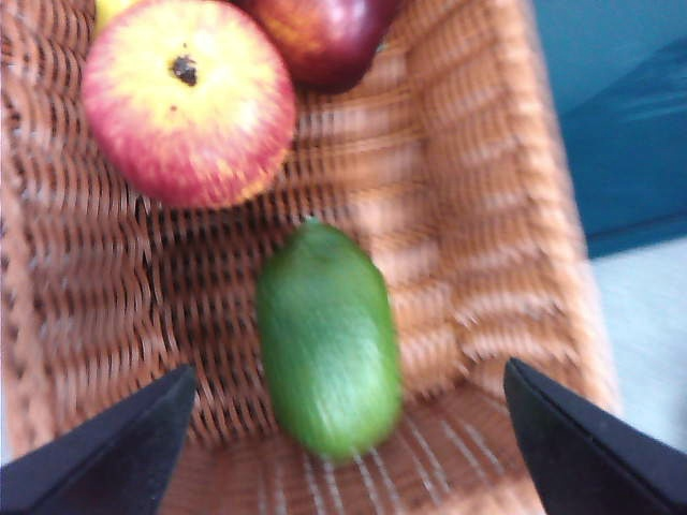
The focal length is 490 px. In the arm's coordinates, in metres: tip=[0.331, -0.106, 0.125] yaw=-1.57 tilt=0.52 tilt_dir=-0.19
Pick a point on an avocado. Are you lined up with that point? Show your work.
Avocado: pixel (327, 341)
Going straight down, the gripper lands at: (341, 364)
Offset right in the picture: about -0.004 m
Offset up in the picture: about 0.008 m
Picture right, in the arm's axes = (cos(yaw), sin(yaw)) = (cos(-1.57), sin(-1.57)) = (0.001, -1.000)
Picture up, in the arm's axes = (-sin(yaw), cos(yaw)) = (1.000, 0.001)
Move = offset right * picture right + offset up * picture up = -0.004 * (0.001, -1.000) + 0.008 * (1.000, 0.001) = (0.008, 0.004) m
New position = tip + move = (0.331, -0.106) + (0.008, 0.004) = (0.339, -0.102) m
Length of the move = sqrt(0.008^2 + 0.004^2) = 0.009 m
Lined up (within 0.02 m)? 0.009 < 0.02, so yes
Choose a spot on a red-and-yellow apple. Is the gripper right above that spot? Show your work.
Red-and-yellow apple: pixel (188, 102)
Going straight down, the gripper lands at: (341, 364)
Offset right in the picture: about -0.049 m
Offset up in the picture: about 0.082 m
Picture right, in the arm's axes = (cos(yaw), sin(yaw)) = (cos(-1.57), sin(-1.57)) = (0.001, -1.000)
Picture up, in the arm's axes = (-sin(yaw), cos(yaw)) = (1.000, 0.001)
Move = offset right * picture right + offset up * picture up = -0.049 * (0.001, -1.000) + 0.082 * (1.000, 0.001) = (0.082, 0.049) m
New position = tip + move = (0.331, -0.106) + (0.082, 0.049) = (0.413, -0.057) m
Length of the move = sqrt(0.082^2 + 0.049^2) = 0.096 m
Lined up (within 0.02 m)? 0.096 >= 0.02, so no
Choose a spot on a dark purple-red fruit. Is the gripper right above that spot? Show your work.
Dark purple-red fruit: pixel (323, 37)
Going straight down, the gripper lands at: (341, 364)
Offset right in the picture: about -0.006 m
Offset up in the picture: about 0.118 m
Picture right, in the arm's axes = (cos(yaw), sin(yaw)) = (cos(-1.57), sin(-1.57)) = (0.001, -1.000)
Picture up, in the arm's axes = (-sin(yaw), cos(yaw)) = (1.000, 0.001)
Move = offset right * picture right + offset up * picture up = -0.006 * (0.001, -1.000) + 0.118 * (1.000, 0.001) = (0.118, 0.006) m
New position = tip + move = (0.331, -0.106) + (0.118, 0.006) = (0.449, -0.100) m
Length of the move = sqrt(0.118^2 + 0.006^2) = 0.118 m
Lined up (within 0.02 m)? 0.118 >= 0.02, so no
